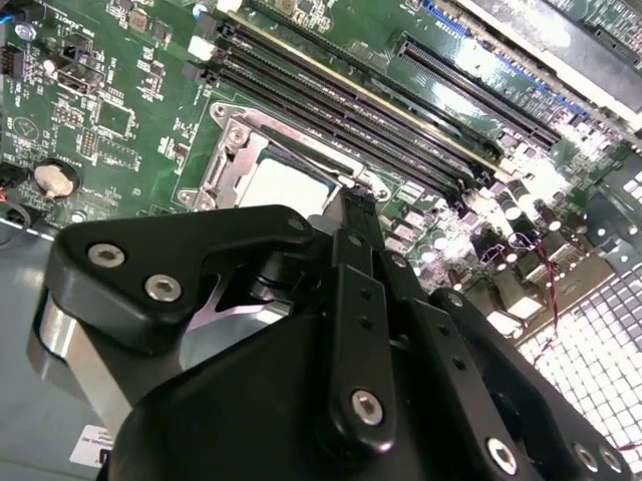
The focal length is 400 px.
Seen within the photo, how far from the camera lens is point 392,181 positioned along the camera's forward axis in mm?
214

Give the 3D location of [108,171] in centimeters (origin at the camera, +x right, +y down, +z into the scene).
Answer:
(-11.5, -3.6, 21.5)

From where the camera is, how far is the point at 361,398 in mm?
65

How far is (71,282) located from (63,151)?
17.8 cm

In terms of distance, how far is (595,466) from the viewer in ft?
0.252

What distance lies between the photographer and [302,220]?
0.388 ft

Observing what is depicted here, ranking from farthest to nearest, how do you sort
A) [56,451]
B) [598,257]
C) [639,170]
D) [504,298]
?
[504,298], [598,257], [639,170], [56,451]

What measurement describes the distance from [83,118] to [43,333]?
6.16 inches

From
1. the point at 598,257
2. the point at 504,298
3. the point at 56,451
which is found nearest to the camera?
the point at 56,451

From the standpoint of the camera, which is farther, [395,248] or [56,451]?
[395,248]

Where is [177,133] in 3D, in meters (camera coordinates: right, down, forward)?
(-0.072, -0.053, 0.200)

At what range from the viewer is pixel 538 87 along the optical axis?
0.587 ft

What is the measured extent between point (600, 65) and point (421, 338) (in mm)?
92

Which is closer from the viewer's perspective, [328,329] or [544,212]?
[328,329]

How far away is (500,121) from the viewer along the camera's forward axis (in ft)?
0.604

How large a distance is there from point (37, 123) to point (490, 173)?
9.02 inches

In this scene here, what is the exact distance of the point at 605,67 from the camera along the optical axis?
0.110 metres

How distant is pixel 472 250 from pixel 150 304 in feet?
0.690

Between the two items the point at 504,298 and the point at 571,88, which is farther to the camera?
the point at 504,298

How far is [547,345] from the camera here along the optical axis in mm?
222

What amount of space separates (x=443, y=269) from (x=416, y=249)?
25 mm

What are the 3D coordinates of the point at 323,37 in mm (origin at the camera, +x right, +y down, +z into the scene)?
(1, -87, 170)

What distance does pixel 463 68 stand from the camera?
176mm
